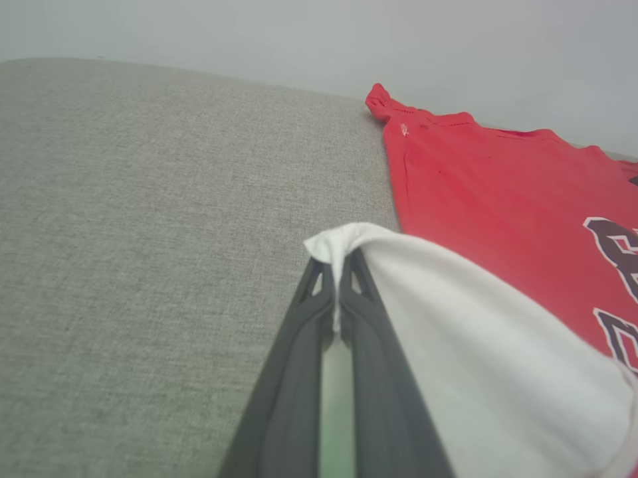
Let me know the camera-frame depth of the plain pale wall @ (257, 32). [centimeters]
46.2 cm.
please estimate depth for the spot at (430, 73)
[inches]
18.7 in.
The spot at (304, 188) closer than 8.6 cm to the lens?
No.
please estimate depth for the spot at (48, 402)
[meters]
0.118 m.
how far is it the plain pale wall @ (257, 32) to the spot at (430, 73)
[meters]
0.263 m.
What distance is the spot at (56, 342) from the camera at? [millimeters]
131 mm.
